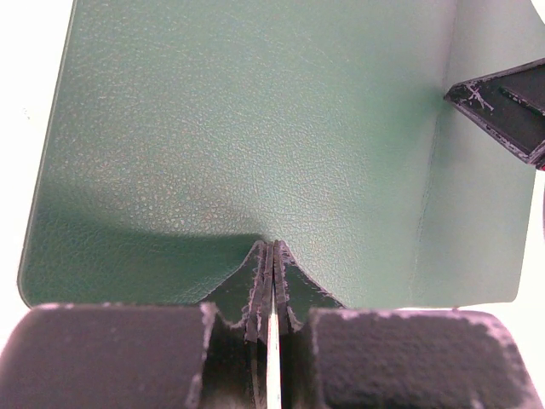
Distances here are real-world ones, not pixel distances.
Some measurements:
The point at (55, 175) and the point at (171, 99) sit about 4.8 cm from each other.
The estimated distance from the point at (473, 95) to the point at (302, 245) is 15.9 cm.
Of the point at (171, 99) and the point at (302, 245), nearest the camera position is the point at (171, 99).
In the real scene, the point at (496, 307) and the point at (322, 207) are separated by 27.3 cm, point to point.
